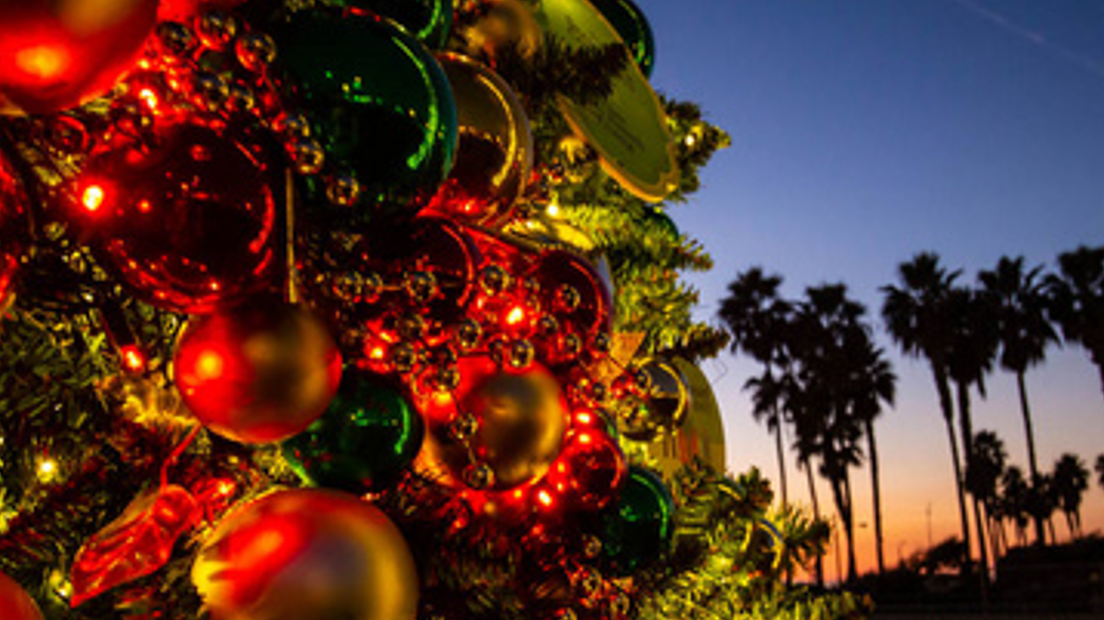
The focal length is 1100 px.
What's the distance to the shiny bauble at (306, 593) from the camera position? Answer in m. Reply in plain English.

Somewhere near 0.514 metres.

What distance is there between the shiny bauble at (306, 593) and the red ornament ball at (186, 217)? Answer in m. Reply in plain English.

About 0.177 metres.

With the gripper opened to 0.05 metres, will the red ornament ball at (186, 217) fit between the fingers?

No.

Find the distance between the green ornament ball at (371, 103) and the camera. Answer in m. Reply in plain English.

The camera is 0.533 metres from the green ornament ball at (371, 103).

How long is the green ornament ball at (371, 103)? Answer in m. Reply in plain English.

0.106 metres, roughly.

